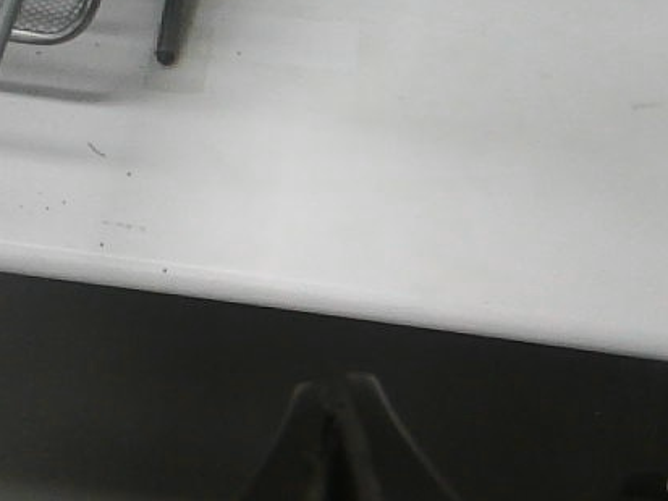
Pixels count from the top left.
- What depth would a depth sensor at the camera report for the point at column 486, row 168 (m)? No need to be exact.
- 0.38m.
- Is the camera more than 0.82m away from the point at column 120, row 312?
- Yes.
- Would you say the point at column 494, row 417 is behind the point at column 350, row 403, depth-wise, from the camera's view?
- Yes.
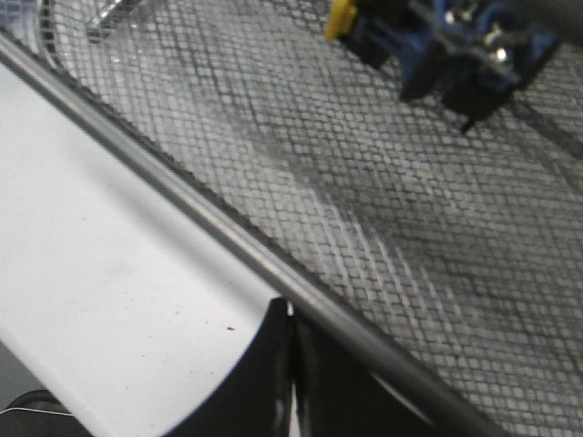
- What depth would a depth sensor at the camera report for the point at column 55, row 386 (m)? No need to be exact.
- 0.17m.
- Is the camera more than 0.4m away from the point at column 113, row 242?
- No.
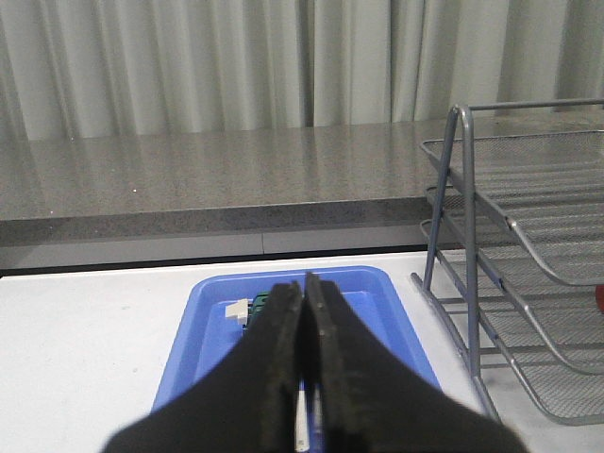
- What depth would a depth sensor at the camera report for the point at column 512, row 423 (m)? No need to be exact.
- 0.43m.
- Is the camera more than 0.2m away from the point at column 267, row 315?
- No.
